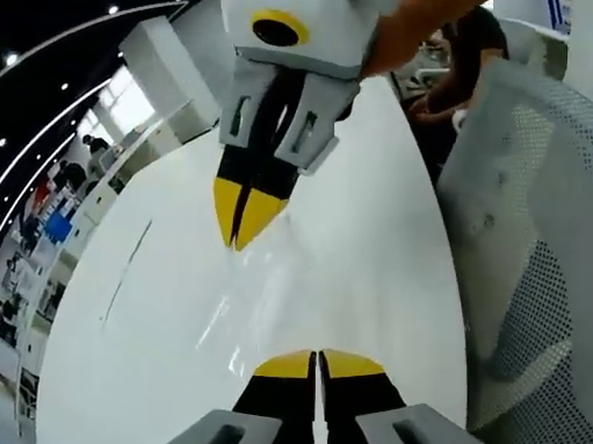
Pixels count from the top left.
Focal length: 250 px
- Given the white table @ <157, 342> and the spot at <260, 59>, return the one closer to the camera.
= spot at <260, 59>
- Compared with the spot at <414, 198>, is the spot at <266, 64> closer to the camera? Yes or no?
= Yes
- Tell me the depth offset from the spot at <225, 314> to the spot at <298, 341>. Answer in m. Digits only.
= -0.053
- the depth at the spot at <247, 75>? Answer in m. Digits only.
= 0.136
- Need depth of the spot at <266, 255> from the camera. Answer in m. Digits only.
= 0.294
